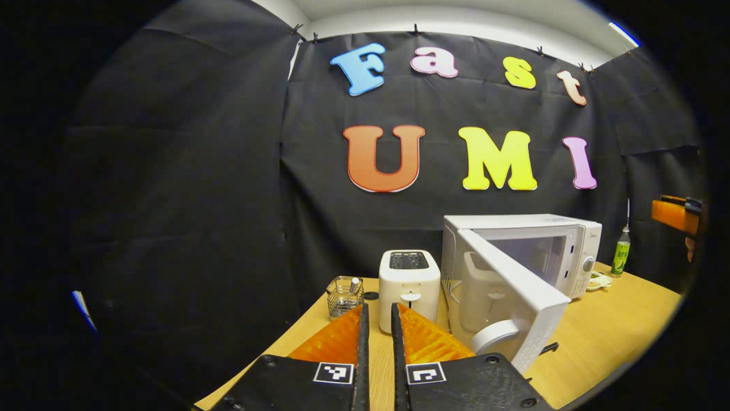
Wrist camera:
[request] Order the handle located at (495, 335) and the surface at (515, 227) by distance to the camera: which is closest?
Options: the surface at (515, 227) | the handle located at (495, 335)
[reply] the handle located at (495, 335)
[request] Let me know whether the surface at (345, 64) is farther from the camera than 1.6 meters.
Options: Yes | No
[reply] No
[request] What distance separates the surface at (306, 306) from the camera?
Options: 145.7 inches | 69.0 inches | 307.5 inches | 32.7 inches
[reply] 32.7 inches
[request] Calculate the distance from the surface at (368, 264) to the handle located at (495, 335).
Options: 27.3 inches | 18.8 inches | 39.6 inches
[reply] 27.3 inches
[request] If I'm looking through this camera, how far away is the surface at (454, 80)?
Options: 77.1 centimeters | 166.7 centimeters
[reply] 77.1 centimeters
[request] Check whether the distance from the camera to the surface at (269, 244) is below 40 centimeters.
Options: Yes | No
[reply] No
